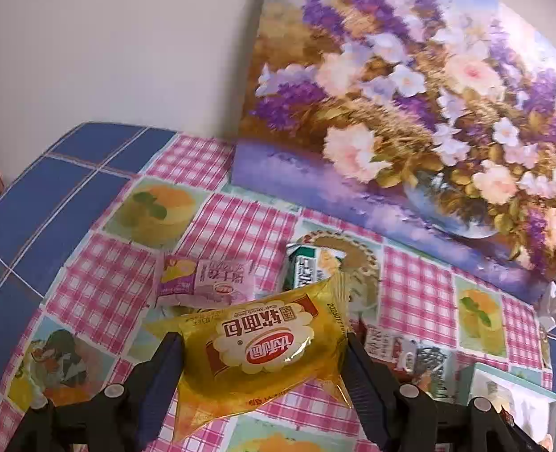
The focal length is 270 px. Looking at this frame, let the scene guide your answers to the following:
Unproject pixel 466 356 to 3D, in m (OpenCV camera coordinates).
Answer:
(0.255, 0.159, 0.268)

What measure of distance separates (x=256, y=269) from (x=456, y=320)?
0.283 metres

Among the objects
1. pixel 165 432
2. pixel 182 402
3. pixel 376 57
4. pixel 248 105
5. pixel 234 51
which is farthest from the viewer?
pixel 234 51

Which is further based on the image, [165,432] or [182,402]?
[165,432]

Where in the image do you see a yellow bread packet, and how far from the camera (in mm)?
(260, 355), 97 mm

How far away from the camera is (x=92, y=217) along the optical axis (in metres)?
0.327

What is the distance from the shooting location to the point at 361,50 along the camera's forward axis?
10.52 inches

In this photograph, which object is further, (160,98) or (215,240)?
(160,98)

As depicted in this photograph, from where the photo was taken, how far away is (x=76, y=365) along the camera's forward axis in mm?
197

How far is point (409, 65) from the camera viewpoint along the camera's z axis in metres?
0.259

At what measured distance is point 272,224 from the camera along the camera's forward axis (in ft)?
1.174

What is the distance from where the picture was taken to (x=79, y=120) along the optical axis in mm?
521

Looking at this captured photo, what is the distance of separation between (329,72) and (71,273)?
39.8 centimetres

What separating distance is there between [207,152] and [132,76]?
24.0cm

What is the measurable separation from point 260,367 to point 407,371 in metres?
0.212

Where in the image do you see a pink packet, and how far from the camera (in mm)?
(206, 283), 248 mm

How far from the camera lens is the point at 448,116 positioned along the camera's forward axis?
274mm

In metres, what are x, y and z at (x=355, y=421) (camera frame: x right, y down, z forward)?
(0.081, 0.186, 0.210)

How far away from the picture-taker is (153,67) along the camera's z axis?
415mm
